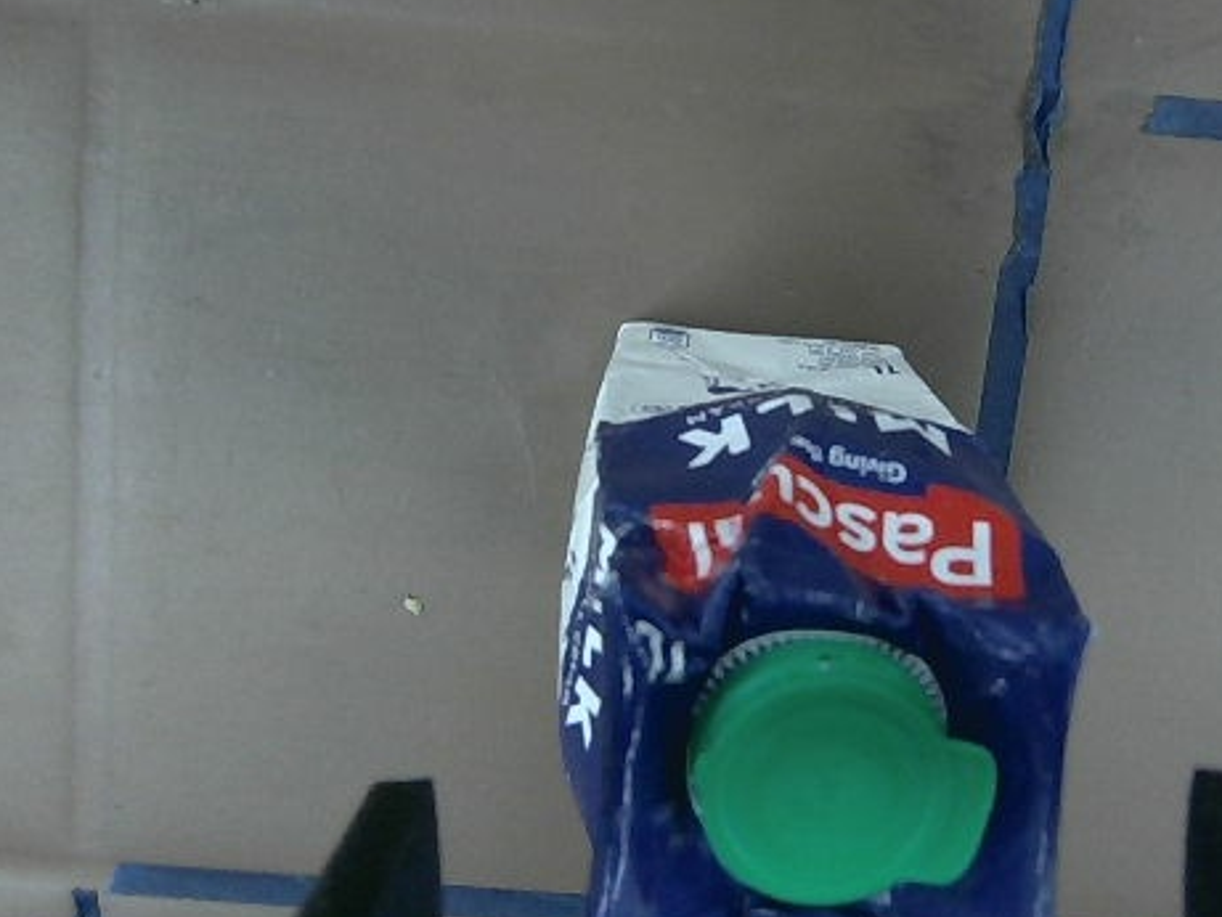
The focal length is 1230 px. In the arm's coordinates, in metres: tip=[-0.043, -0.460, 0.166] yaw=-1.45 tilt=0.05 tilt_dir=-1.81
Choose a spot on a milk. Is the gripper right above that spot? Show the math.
Milk: pixel (801, 679)
Where the gripper would land: (804, 807)
Error right in the picture ≈ -0.001 m
Error up in the picture ≈ 0.023 m
Picture right, in the arm's axes = (cos(yaw), sin(yaw)) = (cos(-1.45), sin(-1.45)) = (0.121, -0.993)
Picture up, in the arm's axes = (-sin(yaw), cos(yaw)) = (0.993, 0.121)
Move = error right × picture right + error up × picture up = -0.001 × (0.121, -0.993) + 0.023 × (0.993, 0.121) = (0.023, 0.004) m
Goal = tip + move = (-0.043, -0.460) + (0.023, 0.004) = (-0.020, -0.456) m
Distance to move = √(0.023² + 0.004²) = 0.023 m
Lined up (within 0.02 m)? 0.023 ≥ 0.02, so no
